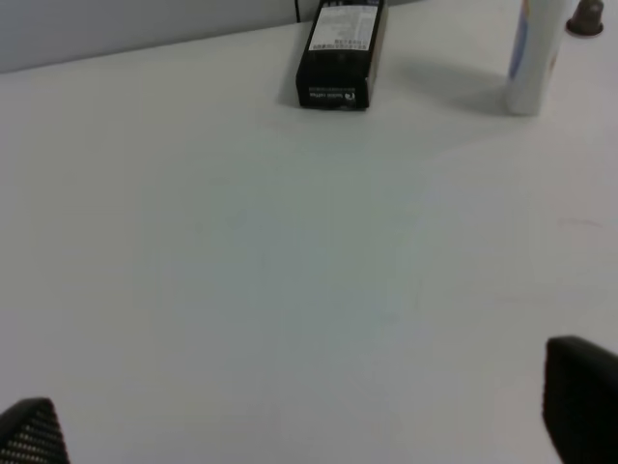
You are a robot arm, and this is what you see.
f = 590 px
Using depth, how far is the point at (x=458, y=362) from the point at (x=316, y=202)? No need to be exact. Tell me briefly.
Looks like 16 cm.
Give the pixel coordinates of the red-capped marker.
I can't find the red-capped marker in this picture.
Between the point at (x=141, y=379) and the point at (x=226, y=33), what's the distance? No need to be exact. Tell me briefly.
It's about 38 cm.
